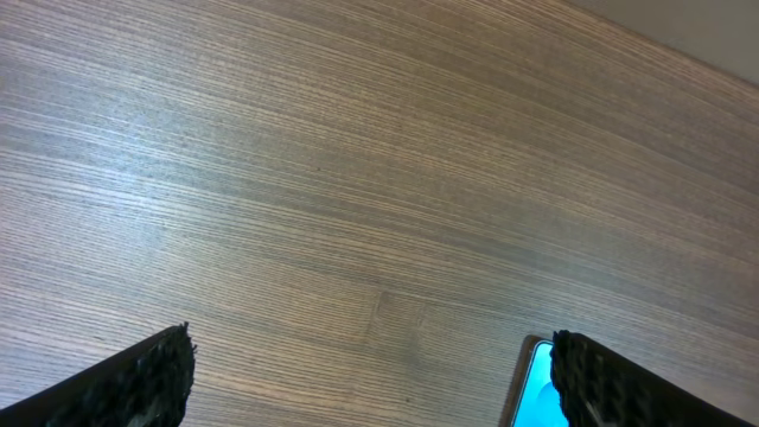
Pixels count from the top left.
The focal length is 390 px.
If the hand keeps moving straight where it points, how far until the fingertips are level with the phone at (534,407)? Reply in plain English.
The approach-axis offset between the TCP and the phone at (534,407) is 14.2 centimetres.
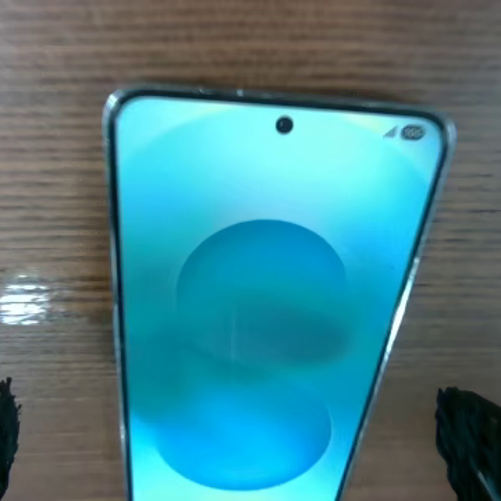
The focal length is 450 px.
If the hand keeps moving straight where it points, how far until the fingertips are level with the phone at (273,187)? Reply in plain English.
The approach-axis offset between the TCP and the phone at (273,187) is 2.1 centimetres.
